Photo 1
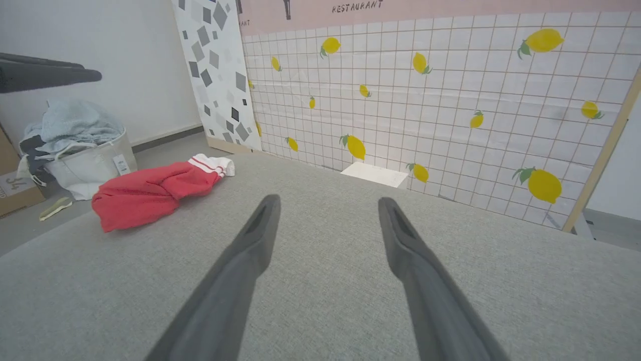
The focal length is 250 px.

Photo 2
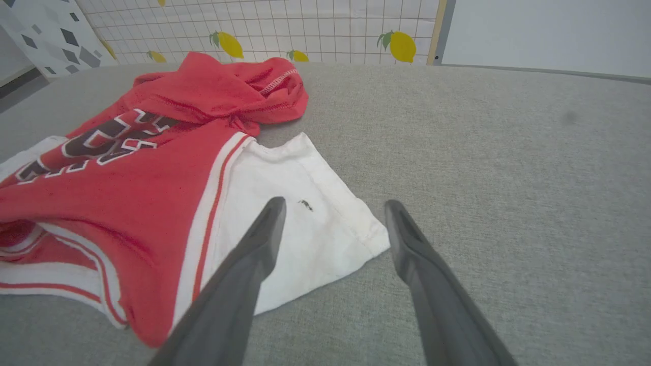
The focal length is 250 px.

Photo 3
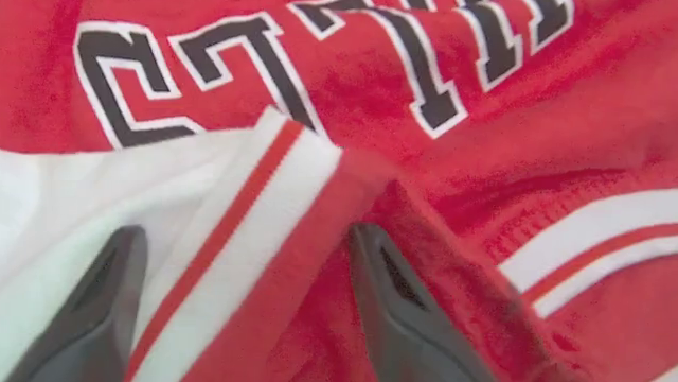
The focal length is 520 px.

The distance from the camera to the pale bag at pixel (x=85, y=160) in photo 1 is 1086 millimetres.
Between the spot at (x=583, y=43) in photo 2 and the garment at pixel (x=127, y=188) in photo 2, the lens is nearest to the garment at pixel (x=127, y=188) in photo 2.
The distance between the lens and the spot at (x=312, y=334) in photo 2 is 133 millimetres.
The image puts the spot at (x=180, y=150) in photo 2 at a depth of 195 millimetres.
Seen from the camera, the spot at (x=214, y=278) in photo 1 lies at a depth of 66 millimetres.
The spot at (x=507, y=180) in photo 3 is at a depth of 147 millimetres.
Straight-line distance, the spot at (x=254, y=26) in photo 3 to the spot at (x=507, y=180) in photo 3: 78 millimetres.
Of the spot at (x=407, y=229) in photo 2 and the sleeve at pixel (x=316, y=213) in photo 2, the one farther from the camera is the sleeve at pixel (x=316, y=213) in photo 2.
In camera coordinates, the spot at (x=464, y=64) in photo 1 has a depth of 641 millimetres.
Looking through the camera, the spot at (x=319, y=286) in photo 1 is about 219 millimetres away.
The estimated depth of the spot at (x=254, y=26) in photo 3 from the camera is 139 millimetres.
